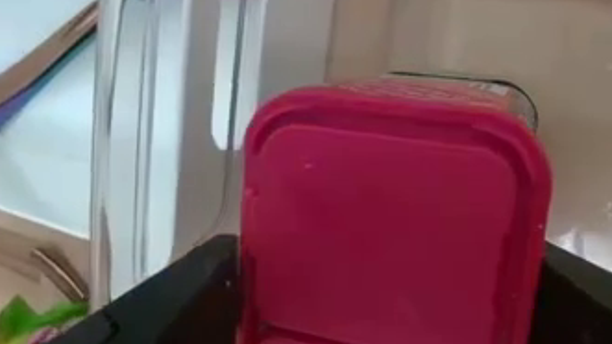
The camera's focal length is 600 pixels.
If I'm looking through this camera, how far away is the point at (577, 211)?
170 mm or so.
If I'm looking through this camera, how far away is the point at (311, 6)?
180 mm or so.
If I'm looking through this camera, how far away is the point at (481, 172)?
85 mm or so.
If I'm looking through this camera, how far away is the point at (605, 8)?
158 mm or so.
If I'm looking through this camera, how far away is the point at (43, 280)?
291 mm or so.
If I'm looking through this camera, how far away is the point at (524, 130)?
84 mm or so.
